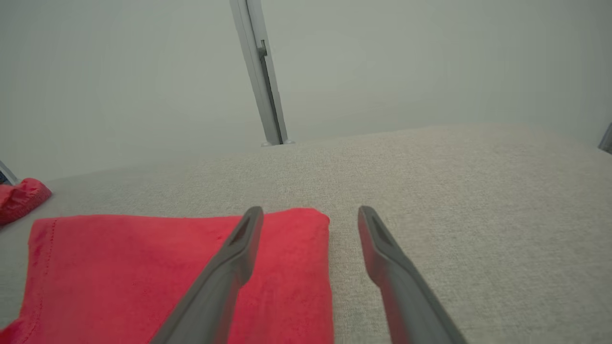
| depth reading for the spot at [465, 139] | 31 cm |
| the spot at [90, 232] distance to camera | 16 cm |
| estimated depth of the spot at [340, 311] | 14 cm |
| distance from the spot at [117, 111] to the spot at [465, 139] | 87 cm |
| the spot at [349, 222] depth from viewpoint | 20 cm |
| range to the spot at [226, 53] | 59 cm |
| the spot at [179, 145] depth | 75 cm |
